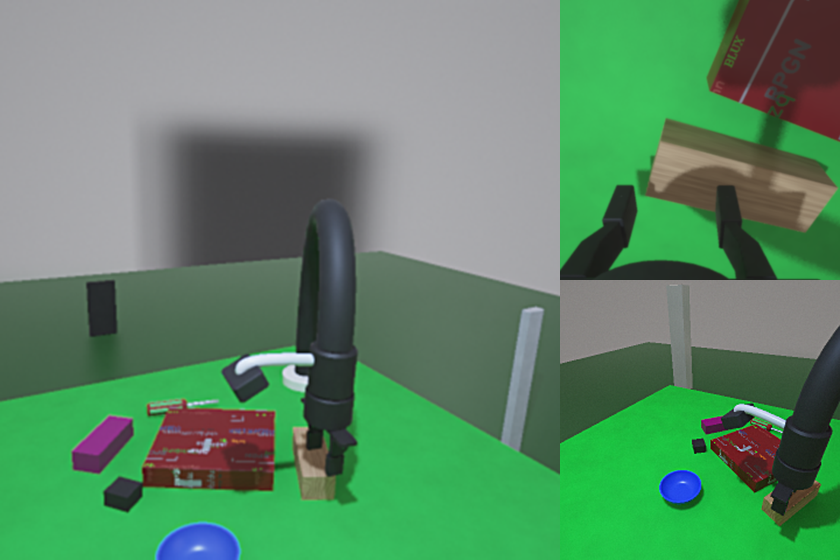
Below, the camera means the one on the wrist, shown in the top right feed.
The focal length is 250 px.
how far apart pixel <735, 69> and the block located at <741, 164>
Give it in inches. My estimate is 2.2in.
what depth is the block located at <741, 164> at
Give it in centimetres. 15.2cm from the camera.
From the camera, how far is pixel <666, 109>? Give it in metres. I'd say 0.171m.
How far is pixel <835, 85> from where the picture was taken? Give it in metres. The camera is 0.135m from pixel <835, 85>.
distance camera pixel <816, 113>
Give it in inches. Close to 5.6in.
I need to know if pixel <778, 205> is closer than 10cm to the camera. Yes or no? No.
